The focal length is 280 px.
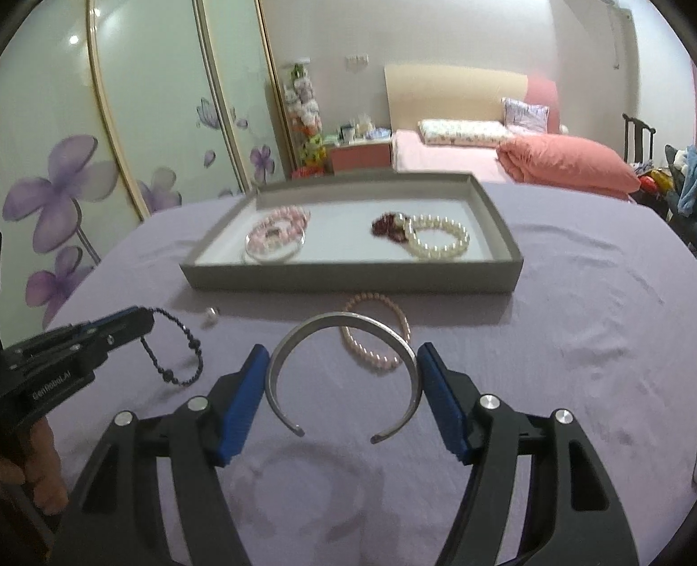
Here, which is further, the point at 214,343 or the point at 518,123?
the point at 518,123

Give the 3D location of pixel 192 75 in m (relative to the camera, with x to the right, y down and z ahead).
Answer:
(-0.778, -1.043, 0.913)

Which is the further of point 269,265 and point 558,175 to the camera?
point 558,175

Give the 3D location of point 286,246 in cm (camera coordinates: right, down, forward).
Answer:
(-7.0, -4.1, 30.1)

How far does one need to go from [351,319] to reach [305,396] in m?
0.07

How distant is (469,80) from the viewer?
1.48 meters

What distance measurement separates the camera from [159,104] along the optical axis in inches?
30.54

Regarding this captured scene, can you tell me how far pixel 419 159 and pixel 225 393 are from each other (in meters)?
1.51

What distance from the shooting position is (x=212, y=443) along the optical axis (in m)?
0.06

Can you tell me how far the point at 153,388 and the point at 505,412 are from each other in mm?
241

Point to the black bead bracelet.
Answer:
[175, 347]

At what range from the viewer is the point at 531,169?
2.896ft

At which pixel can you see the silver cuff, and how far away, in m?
[341,323], 0.131 m

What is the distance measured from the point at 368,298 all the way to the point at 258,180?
5.617 feet

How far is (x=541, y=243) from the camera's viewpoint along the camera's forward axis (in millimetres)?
246

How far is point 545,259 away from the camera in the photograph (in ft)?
0.74

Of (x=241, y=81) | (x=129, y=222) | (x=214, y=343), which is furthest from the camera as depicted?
(x=241, y=81)

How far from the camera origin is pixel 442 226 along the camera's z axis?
0.937 feet

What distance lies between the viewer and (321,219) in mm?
339
